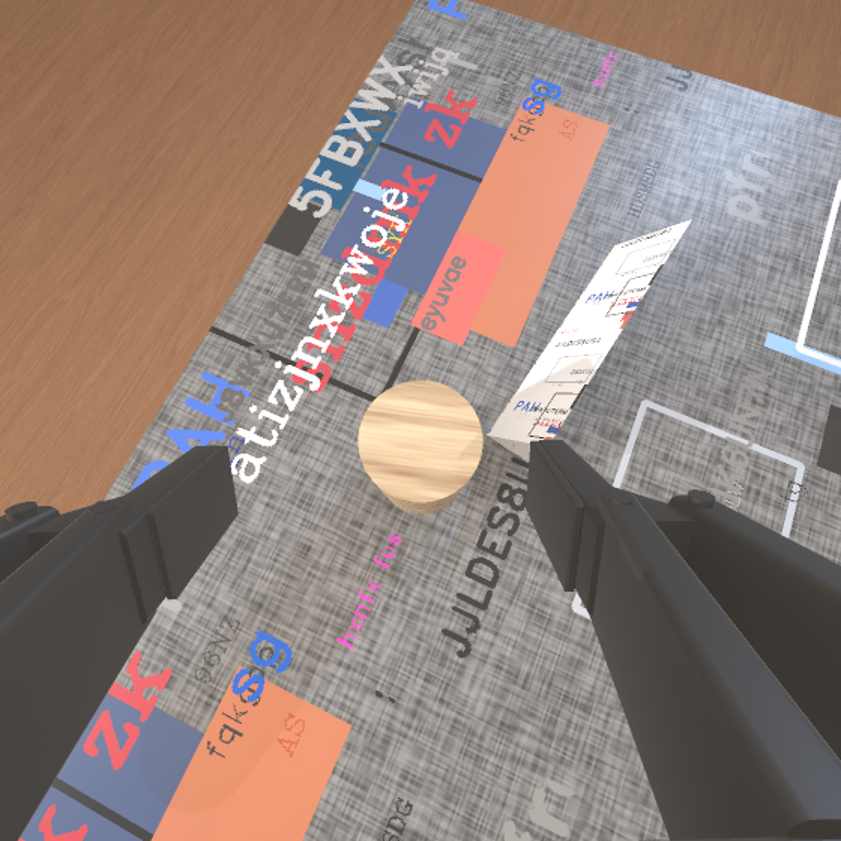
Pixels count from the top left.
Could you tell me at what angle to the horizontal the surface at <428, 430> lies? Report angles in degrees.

0

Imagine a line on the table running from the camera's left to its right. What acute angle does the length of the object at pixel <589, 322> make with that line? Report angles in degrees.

55

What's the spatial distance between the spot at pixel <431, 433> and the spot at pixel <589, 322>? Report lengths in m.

0.132

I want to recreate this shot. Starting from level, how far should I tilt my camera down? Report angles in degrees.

75

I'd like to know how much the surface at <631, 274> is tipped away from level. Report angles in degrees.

58

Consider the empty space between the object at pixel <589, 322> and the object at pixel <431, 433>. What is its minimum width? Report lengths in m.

0.018

